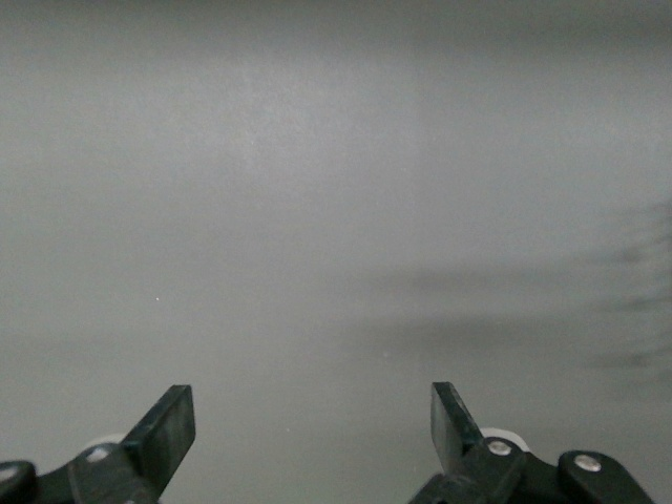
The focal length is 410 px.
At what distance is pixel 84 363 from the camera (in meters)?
0.587

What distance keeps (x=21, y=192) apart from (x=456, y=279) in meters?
0.595

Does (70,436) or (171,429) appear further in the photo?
(70,436)

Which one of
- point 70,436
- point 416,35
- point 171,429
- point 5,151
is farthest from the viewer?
point 70,436

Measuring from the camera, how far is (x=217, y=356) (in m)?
0.574

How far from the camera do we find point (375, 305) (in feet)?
1.796

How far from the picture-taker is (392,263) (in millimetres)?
536

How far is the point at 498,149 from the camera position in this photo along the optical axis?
50.3 centimetres

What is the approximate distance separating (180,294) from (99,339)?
0.143 meters

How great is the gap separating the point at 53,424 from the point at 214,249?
14.89 inches

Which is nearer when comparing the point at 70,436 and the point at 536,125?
the point at 536,125

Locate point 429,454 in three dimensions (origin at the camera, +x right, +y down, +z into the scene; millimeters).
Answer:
(130, 284, 582)

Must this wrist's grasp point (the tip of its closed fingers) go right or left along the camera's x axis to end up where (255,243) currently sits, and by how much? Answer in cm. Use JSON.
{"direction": "left", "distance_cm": 10.1}

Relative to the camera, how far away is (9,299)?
57.5 cm

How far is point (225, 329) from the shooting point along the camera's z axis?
0.566m

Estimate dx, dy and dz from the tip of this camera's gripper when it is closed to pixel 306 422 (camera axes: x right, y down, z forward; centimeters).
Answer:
(-3.8, 17.7, 42.1)

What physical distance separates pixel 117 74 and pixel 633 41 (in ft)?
2.059

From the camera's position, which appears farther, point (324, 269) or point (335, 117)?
point (324, 269)

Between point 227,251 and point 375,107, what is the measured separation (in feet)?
0.875

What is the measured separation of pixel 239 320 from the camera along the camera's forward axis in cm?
56.2

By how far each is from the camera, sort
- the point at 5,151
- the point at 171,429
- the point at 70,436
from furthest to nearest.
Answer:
the point at 70,436 > the point at 5,151 > the point at 171,429

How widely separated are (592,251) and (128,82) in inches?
24.84

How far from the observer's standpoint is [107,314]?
1.874 ft

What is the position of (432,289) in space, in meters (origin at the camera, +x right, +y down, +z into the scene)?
(0.123, 0.043, 0.539)

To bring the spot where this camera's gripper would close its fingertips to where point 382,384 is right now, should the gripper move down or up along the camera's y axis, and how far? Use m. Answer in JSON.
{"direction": "down", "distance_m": 0.117}

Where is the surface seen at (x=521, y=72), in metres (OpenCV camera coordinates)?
(0.219, -0.221, 0.486)

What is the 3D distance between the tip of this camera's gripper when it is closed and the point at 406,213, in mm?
390
